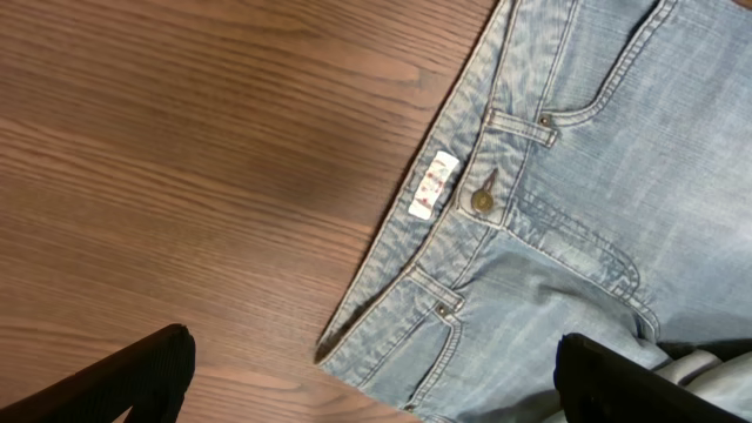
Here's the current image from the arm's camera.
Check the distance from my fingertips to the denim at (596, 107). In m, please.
about 0.268m
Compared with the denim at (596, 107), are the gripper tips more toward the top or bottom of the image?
bottom
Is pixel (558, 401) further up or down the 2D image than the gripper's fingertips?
down
